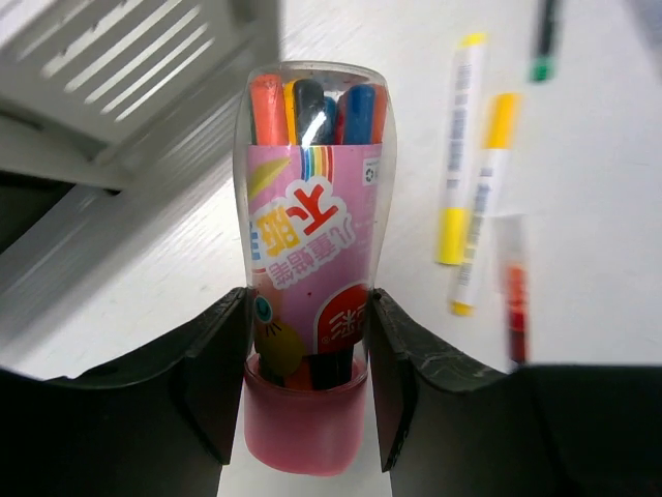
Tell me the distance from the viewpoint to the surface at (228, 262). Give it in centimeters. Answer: Estimated at 21.8 centimeters.
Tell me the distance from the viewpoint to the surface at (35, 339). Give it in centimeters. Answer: Estimated at 21.2 centimeters.
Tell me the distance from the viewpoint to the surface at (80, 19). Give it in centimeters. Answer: Estimated at 10.0 centimeters.
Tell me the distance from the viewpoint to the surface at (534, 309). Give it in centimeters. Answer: Estimated at 23.5 centimeters.
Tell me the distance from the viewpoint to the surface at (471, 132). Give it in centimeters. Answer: Estimated at 22.3 centimeters.
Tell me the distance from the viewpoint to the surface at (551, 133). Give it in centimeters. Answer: Estimated at 22.7 centimeters.
